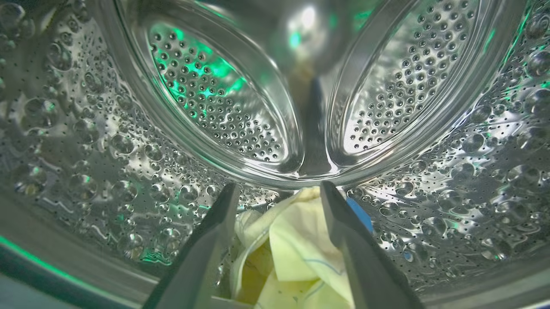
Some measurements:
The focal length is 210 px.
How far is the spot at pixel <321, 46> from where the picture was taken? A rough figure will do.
25 centimeters
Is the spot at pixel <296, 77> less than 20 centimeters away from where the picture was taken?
No
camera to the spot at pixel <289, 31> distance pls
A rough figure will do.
24 centimeters
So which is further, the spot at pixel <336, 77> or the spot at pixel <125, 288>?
The spot at pixel <336, 77>
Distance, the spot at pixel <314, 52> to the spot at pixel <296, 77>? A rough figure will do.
4 centimeters
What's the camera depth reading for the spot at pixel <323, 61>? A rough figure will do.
26 centimeters
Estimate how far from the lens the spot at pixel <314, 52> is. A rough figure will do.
25 centimeters
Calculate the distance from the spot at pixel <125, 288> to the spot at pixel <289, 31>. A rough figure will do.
29 centimeters
